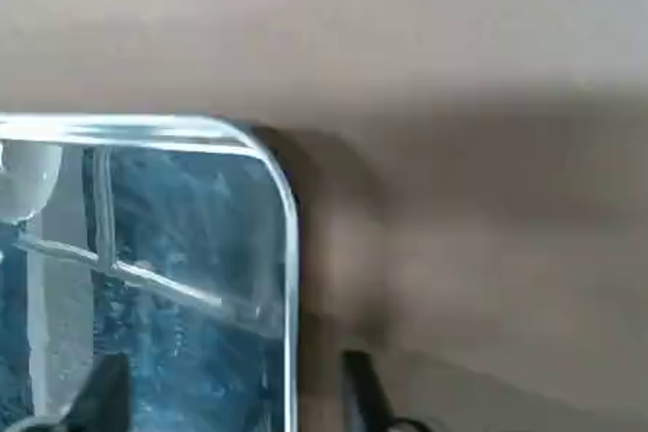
How far must the jaws travel forward to reach the level of the metal tray at pixel 8,249? Roughly is fine. Say it as you would aloud.
three inches
Does reaching the metal tray at pixel 8,249 mean moving the hand left or right?
left
